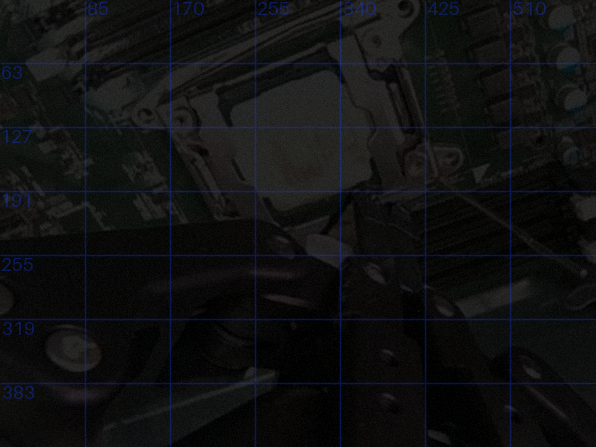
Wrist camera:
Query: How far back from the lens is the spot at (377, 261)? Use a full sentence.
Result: The spot at (377, 261) has a depth from the camera of 12.9 cm.
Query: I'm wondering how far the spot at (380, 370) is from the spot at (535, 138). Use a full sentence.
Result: In the real scene, the spot at (535, 138) and the spot at (380, 370) are separated by 16.3 cm, point to point.
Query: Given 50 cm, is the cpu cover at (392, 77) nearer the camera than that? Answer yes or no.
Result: yes
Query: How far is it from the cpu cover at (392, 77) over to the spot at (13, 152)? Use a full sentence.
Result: The spot at (13, 152) lies at a distance from the cpu cover at (392, 77) of about 13.6 cm.
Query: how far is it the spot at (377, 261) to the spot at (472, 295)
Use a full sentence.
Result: The Euclidean distance from the spot at (377, 261) to the spot at (472, 295) measures 14.1 cm.
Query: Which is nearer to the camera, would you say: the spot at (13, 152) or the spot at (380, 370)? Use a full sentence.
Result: Of the spot at (13, 152) and the spot at (380, 370), nearest the camera position is the spot at (380, 370).
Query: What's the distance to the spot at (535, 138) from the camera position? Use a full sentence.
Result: The spot at (535, 138) appears at a camera distance of 22.3 cm.
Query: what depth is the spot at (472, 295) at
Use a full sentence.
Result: Along the camera's viewing axis, the spot at (472, 295) is 25.6 cm out.
